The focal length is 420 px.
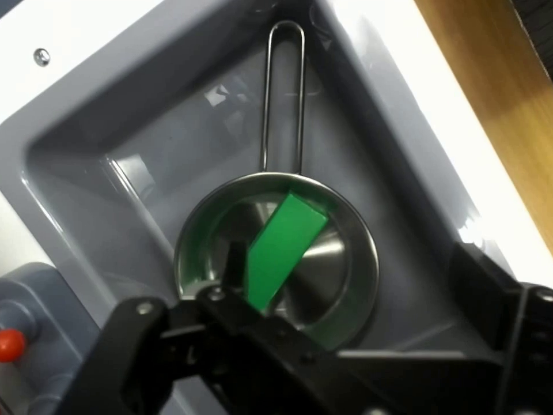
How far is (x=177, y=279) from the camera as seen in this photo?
0.249 metres

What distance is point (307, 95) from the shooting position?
9.27 inches

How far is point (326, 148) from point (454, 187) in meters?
0.081

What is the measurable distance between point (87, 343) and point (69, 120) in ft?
0.365

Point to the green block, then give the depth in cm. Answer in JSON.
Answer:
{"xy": [288, 239], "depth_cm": 24.0}

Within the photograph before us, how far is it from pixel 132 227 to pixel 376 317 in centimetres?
16.4

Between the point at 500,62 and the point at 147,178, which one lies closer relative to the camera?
the point at 147,178

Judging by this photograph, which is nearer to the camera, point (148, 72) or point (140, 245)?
point (148, 72)

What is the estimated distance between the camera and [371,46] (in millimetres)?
179

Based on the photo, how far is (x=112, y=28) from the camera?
189 millimetres

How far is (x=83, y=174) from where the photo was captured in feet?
0.798

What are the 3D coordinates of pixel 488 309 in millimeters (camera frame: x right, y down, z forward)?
(68, 33, 136)

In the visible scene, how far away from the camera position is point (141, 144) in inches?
10.50

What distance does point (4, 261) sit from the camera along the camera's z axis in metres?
0.222

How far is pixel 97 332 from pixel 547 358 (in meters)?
0.206

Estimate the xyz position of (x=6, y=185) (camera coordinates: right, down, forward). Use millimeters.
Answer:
(-132, -11, 205)

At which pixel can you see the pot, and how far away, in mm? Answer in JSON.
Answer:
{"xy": [343, 305], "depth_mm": 261}

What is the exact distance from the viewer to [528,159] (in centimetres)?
67.8

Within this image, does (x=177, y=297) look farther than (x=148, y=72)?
Yes

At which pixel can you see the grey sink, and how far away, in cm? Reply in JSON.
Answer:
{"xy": [61, 109], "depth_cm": 19.6}
